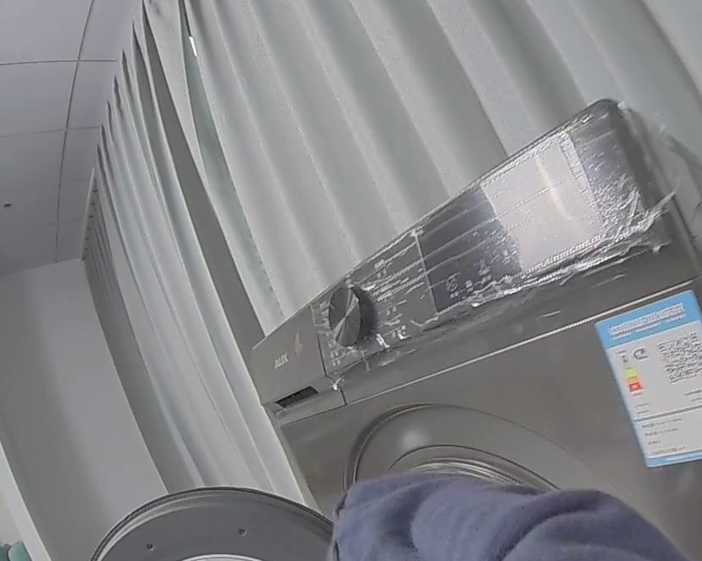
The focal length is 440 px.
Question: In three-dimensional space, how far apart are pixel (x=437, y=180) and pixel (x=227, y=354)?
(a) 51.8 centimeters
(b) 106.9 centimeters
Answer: (b)

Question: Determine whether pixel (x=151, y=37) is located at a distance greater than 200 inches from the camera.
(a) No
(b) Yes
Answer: (a)

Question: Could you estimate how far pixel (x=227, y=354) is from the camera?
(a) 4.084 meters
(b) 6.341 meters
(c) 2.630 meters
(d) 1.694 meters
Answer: (d)

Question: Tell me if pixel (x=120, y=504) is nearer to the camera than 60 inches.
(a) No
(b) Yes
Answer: (a)

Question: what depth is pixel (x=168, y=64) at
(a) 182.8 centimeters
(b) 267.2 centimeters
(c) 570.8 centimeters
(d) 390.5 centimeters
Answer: (a)

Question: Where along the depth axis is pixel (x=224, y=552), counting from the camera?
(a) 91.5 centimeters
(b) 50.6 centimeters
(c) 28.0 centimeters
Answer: (b)

